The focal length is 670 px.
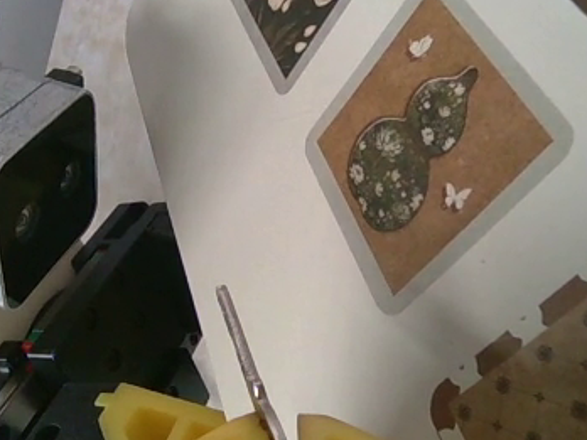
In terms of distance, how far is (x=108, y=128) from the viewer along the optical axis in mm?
434

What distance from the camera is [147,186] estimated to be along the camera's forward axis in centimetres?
37.4

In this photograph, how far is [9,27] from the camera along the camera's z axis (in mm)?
615

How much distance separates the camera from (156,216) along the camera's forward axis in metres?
0.209

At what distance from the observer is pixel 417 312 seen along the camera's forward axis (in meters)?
0.100

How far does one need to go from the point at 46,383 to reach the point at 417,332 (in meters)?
0.114

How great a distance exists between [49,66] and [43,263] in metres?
0.456

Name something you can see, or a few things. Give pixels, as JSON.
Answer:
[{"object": "key", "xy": [255, 383]}]

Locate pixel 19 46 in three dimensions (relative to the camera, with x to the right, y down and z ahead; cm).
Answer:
(-26.4, -16.8, 62.7)

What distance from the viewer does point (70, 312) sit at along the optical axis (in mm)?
179

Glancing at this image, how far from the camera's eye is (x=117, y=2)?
45.4 centimetres

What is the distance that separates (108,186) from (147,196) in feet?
0.202

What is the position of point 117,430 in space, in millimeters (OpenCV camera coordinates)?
(-39, 47, 147)

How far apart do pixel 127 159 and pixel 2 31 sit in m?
0.309

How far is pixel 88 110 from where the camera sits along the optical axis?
0.162 meters
